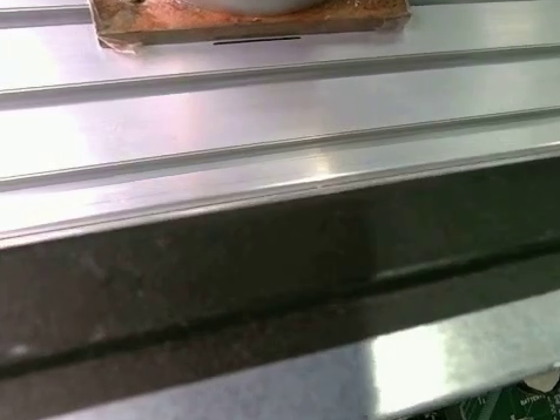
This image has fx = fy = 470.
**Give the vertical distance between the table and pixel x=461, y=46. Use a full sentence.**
Relative to the table, the height of pixel x=461, y=46 is 0.0 inches.

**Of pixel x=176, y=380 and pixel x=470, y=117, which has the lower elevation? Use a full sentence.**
Of pixel x=176, y=380 and pixel x=470, y=117, pixel x=470, y=117 is lower.

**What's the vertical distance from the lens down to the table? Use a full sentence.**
The lens's height over the table is 8.2 inches.

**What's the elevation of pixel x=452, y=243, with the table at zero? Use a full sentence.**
Measured up from the table, pixel x=452, y=243 is at 6.9 inches.

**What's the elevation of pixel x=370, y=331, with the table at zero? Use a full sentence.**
Pixel x=370, y=331 is 6.9 inches above the table.

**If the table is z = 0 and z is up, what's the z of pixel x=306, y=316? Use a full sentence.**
Measured up from the table, pixel x=306, y=316 is at 6.9 inches.

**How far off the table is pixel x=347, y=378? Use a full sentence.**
Pixel x=347, y=378 is 6.9 inches above the table.

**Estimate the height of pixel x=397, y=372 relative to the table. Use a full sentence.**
Pixel x=397, y=372 is 6.9 inches above the table.

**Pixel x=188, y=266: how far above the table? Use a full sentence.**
Measured up from the table, pixel x=188, y=266 is at 6.9 inches.

